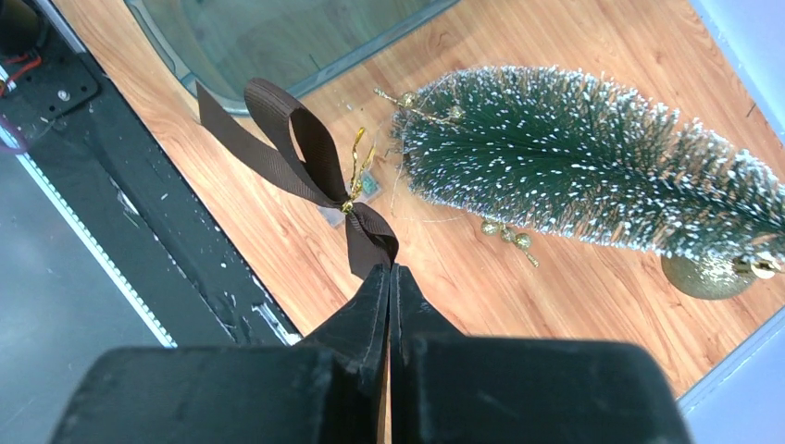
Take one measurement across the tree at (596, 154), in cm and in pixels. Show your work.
Physical size: about 7.5 cm
Endpoints: (578, 239), (613, 82)
Size in the image = sqrt((613 - 578)^2 + (239 - 82)^2) = 161 px
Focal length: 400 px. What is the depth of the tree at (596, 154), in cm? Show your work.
Depth = focal length * physical size / size in the image = 400 * 7.5 / 161 = 18.6 cm
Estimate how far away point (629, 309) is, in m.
0.54
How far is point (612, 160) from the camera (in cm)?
17.5
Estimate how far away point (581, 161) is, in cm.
18.4
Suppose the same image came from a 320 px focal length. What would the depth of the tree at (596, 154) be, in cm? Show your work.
Depth = focal length * physical size / size in the image = 320 * 7.5 / 161 = 14.9 cm
